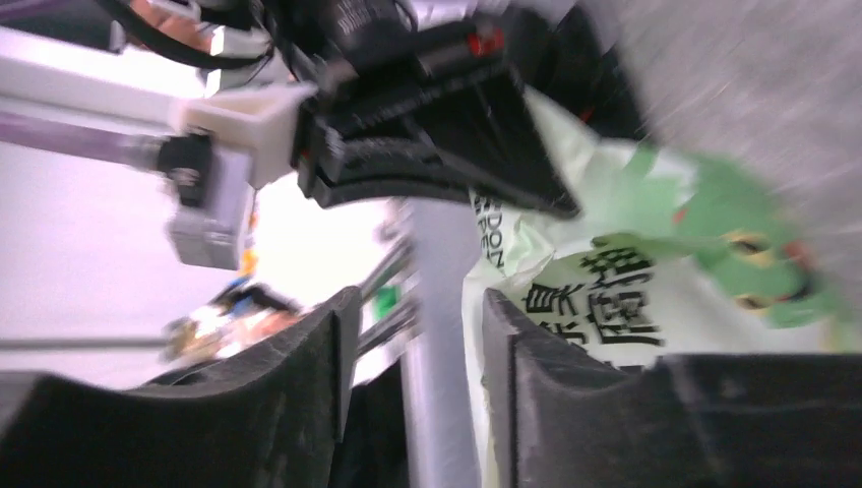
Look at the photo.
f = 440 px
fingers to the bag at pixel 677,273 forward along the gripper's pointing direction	3.2 cm
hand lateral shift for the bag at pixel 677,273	right 11.1 cm
